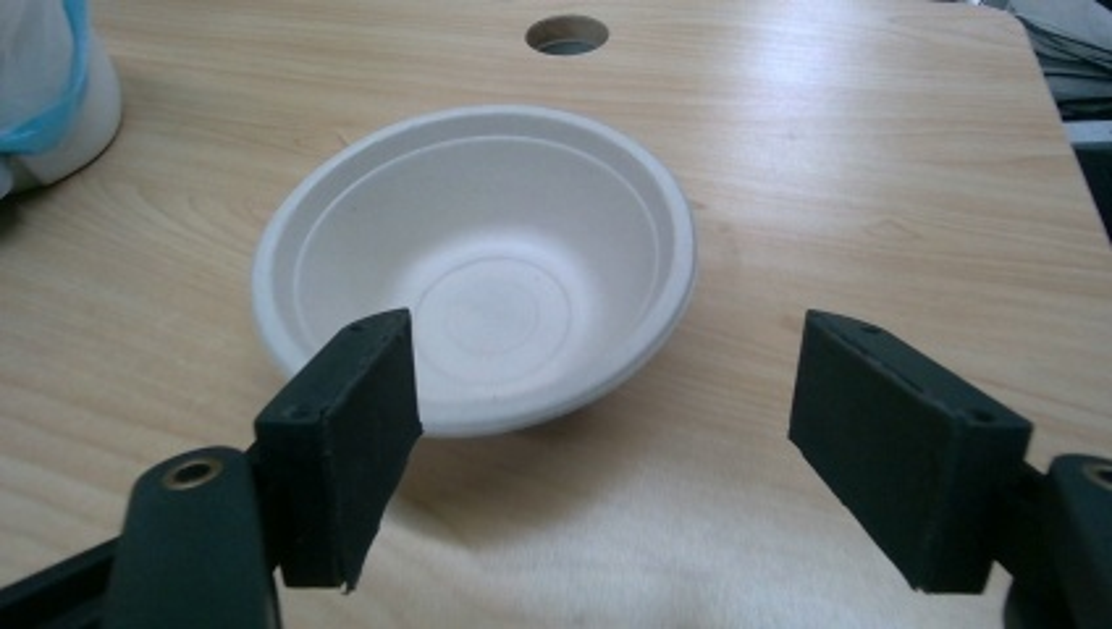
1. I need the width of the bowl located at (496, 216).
~12.9 cm
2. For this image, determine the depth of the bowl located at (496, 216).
~22.2 cm
